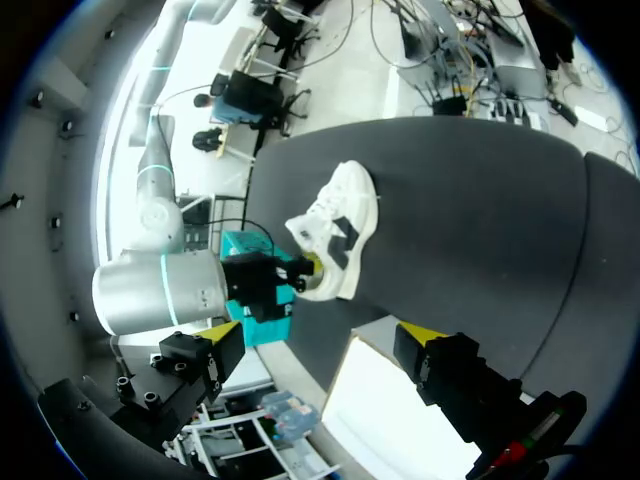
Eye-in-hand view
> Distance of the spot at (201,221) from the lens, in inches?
roughly 99.5 in
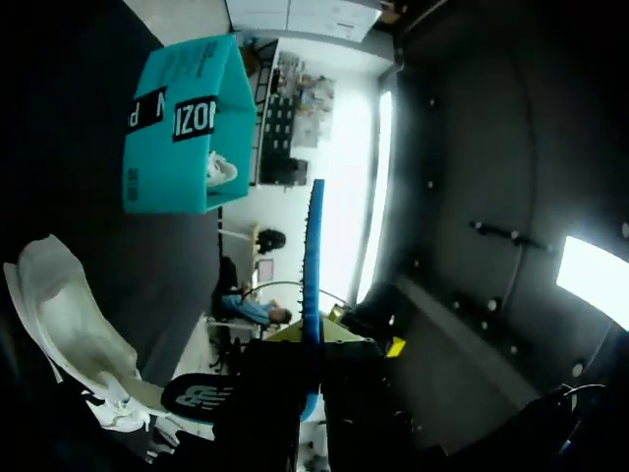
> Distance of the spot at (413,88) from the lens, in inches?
roughly 100.6 in
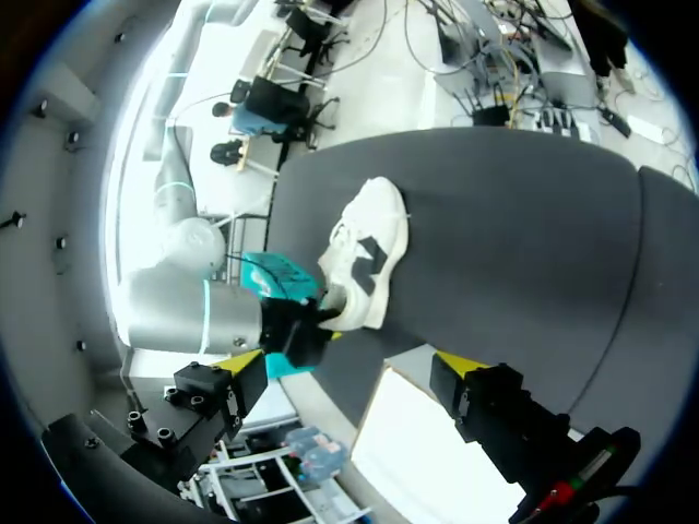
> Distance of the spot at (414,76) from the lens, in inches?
roughly 47.0 in
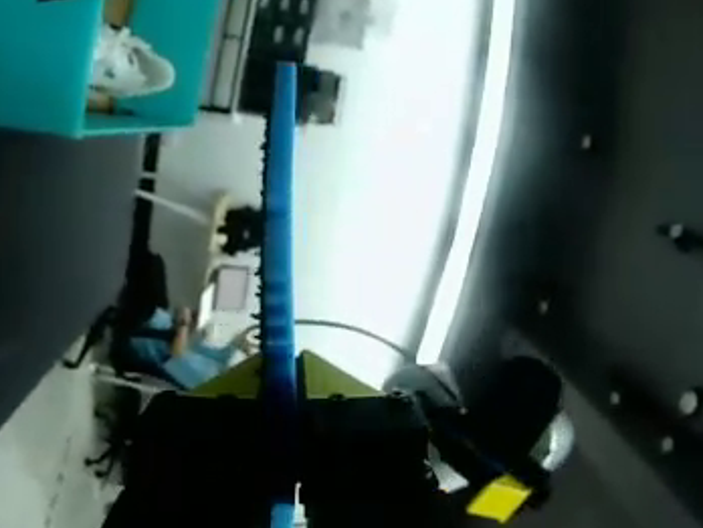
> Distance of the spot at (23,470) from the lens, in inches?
roughly 61.2 in
